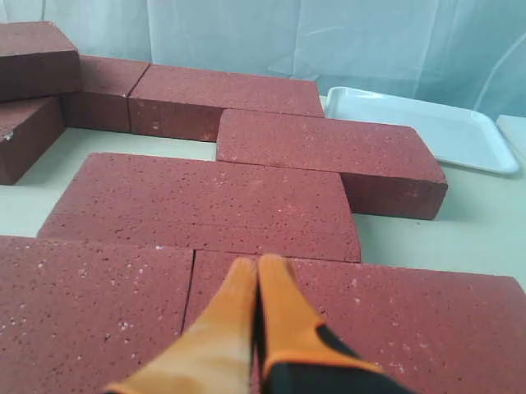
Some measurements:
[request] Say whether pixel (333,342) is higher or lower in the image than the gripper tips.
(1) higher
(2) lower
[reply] (2)
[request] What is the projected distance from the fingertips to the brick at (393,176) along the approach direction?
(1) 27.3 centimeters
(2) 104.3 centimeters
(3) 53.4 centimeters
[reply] (1)
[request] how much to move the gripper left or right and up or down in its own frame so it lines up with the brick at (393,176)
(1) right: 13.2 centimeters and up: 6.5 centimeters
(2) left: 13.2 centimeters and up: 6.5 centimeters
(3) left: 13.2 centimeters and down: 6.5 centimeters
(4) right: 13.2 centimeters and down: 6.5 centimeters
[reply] (4)
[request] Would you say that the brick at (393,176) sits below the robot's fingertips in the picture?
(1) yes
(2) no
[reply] (2)
